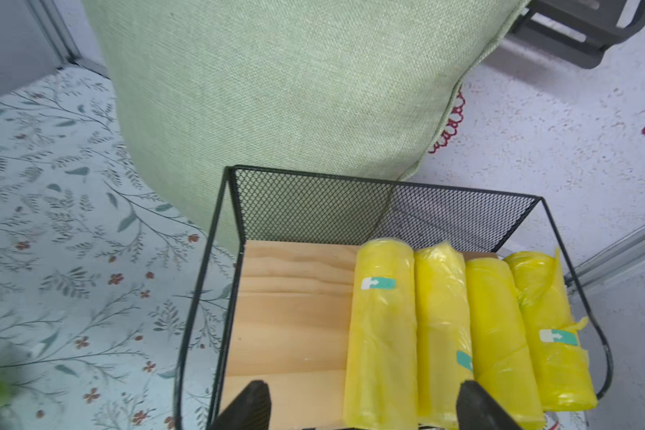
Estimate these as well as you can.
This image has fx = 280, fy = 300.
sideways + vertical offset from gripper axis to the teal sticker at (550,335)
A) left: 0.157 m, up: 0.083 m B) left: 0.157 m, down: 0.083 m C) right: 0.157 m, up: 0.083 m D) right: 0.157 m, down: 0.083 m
D
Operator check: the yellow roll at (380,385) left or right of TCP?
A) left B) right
B
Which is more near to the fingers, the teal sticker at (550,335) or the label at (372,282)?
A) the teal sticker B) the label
B
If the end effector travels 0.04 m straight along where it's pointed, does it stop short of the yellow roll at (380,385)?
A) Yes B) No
A
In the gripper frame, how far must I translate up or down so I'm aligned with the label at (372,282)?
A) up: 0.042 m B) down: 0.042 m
B
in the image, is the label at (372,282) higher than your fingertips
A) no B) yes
B
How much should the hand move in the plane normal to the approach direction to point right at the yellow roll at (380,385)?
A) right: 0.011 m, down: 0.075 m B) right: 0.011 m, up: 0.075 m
A
